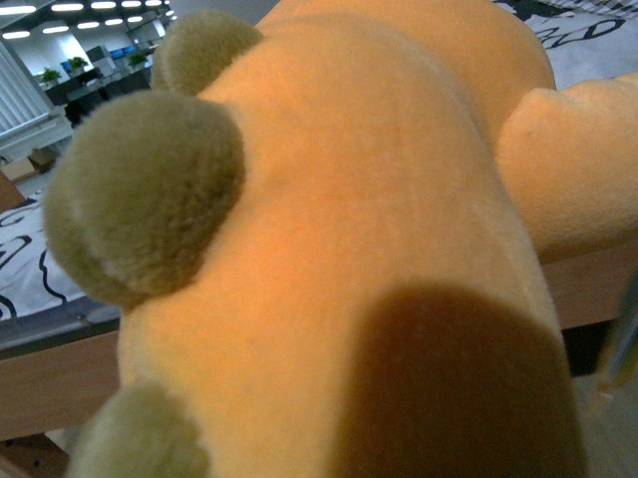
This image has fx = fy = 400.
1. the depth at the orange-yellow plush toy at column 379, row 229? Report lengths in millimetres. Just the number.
64
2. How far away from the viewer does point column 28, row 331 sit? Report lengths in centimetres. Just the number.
49.3
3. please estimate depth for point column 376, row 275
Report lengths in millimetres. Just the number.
62
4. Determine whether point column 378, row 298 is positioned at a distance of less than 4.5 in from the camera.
yes
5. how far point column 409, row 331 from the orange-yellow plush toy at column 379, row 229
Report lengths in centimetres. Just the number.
1.7
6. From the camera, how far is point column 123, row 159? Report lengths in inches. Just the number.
2.2
